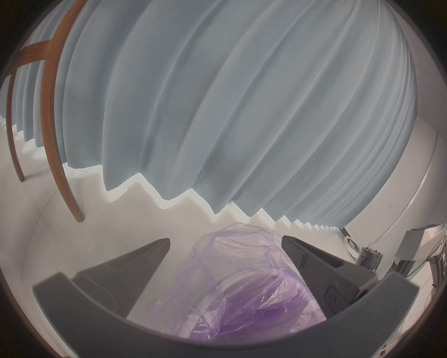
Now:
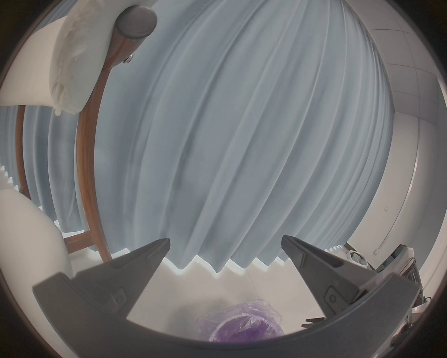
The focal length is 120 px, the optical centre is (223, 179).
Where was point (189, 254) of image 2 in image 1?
[179, 177]
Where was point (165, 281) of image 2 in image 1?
[140, 213]
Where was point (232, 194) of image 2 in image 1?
[257, 89]
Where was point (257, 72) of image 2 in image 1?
out of view
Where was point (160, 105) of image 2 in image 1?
out of view
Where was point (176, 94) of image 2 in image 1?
out of view
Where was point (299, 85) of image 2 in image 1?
out of view
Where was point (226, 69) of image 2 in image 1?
out of view
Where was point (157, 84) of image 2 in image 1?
out of view
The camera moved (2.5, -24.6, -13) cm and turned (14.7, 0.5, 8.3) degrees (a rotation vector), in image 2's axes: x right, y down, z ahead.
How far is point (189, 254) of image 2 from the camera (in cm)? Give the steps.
In image 1: (179, 177)
Lens distortion: too large to triangulate
Depth ≈ 51.1 cm
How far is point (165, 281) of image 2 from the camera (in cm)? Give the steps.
In image 1: (140, 213)
Lens distortion: too large to triangulate
Depth ≈ 41.7 cm
